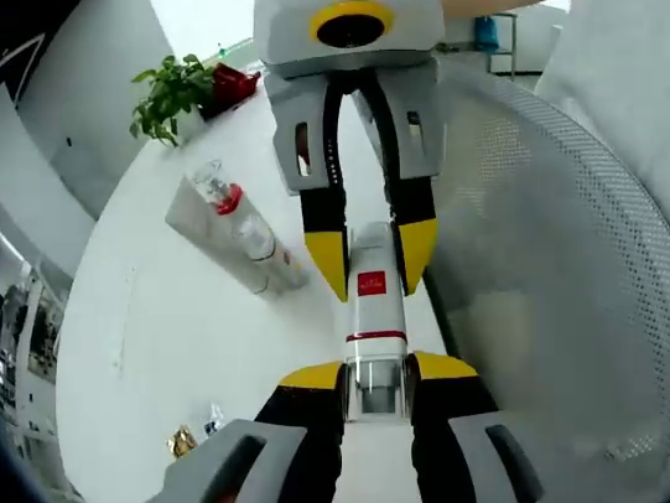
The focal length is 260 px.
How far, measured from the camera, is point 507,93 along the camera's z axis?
0.162 metres

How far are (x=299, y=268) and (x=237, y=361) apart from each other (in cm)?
15.0

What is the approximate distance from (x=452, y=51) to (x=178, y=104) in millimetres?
2091

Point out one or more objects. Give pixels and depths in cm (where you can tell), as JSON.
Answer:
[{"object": "curved white mesh wall", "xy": [567, 297]}, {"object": "potted plant", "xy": [169, 93], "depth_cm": 64.0}, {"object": "white table", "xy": [183, 335], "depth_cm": 35.3}, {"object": "clear pack", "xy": [239, 233]}, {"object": "white bottle", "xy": [374, 310], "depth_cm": 12.2}]

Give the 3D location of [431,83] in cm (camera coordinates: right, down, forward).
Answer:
(4.7, -8.4, 10.6)

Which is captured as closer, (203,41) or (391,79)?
(391,79)

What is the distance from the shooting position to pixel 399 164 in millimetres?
122

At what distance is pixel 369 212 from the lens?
0.371m

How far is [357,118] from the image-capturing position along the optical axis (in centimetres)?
53.0

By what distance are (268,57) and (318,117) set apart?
0.041 meters

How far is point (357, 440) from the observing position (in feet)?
0.715

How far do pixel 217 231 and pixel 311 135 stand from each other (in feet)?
0.540

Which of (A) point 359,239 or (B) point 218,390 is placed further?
(B) point 218,390

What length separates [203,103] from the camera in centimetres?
81.1

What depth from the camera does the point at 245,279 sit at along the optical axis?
0.935 ft

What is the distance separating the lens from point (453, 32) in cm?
148.2

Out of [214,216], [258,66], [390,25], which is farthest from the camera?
[258,66]

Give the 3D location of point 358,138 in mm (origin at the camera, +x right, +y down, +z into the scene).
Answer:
(43, -222, 482)
